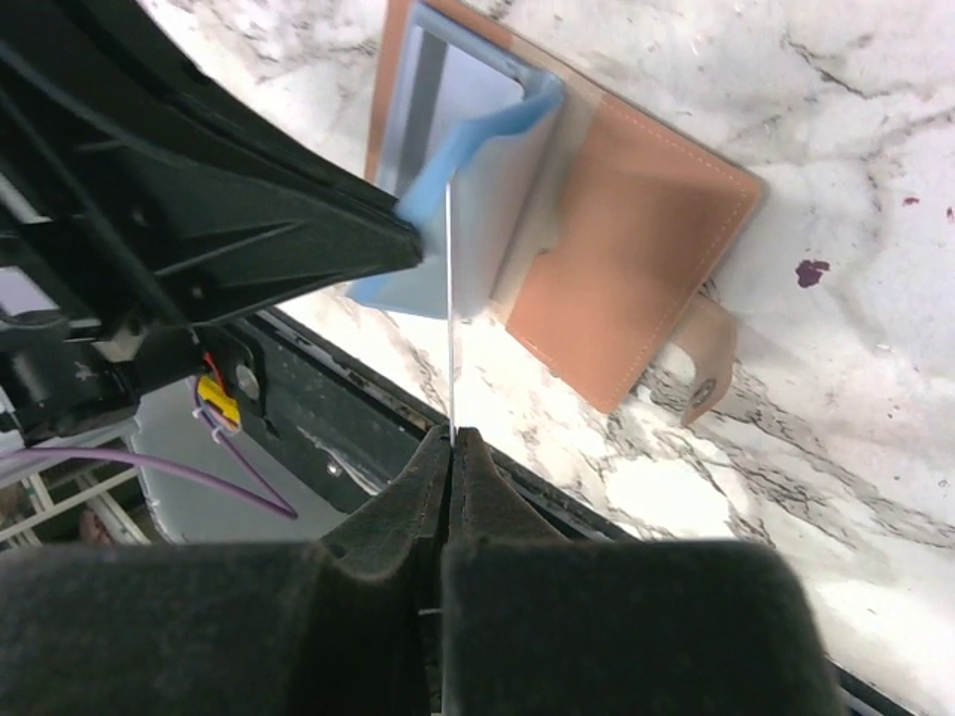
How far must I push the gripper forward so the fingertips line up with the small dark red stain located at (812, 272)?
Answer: Around 50 millimetres to go.
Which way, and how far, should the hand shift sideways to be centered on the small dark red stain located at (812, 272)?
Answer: 104 millimetres to the right, approximately.
